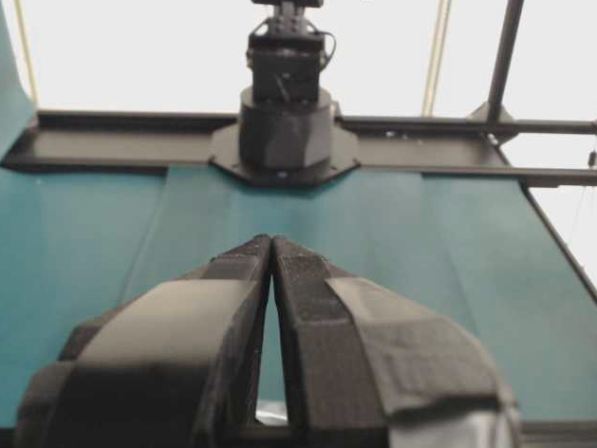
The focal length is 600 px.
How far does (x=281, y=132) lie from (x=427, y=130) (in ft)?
0.923

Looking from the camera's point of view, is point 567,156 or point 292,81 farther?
point 567,156

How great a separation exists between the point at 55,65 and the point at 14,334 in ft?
3.181

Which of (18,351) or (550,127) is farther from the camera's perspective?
(550,127)

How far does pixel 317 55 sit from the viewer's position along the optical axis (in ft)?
2.343

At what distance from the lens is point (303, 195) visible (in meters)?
0.756

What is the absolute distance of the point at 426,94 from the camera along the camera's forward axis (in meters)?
1.317

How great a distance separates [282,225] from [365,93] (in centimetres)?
70.2

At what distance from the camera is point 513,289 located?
0.618m

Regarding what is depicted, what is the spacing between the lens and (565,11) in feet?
3.904

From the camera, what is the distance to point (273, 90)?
0.751 m

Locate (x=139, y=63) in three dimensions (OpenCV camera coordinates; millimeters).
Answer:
(-351, -356, 1327)

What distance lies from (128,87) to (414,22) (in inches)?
25.26

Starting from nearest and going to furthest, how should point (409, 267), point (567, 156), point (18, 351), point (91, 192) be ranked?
1. point (18, 351)
2. point (409, 267)
3. point (91, 192)
4. point (567, 156)

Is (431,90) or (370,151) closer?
(370,151)

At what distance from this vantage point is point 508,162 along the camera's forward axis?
846 millimetres

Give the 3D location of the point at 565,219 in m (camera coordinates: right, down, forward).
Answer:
(0.323, -0.005, 0.734)

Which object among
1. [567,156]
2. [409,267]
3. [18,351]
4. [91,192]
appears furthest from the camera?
[567,156]

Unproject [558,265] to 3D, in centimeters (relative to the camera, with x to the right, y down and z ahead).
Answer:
(28.0, 4.4, 65.4)

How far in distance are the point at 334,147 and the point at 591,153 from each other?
38.4cm

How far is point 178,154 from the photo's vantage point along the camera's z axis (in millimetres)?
841

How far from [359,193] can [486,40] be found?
0.680 m

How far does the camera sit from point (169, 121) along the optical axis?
0.921 meters
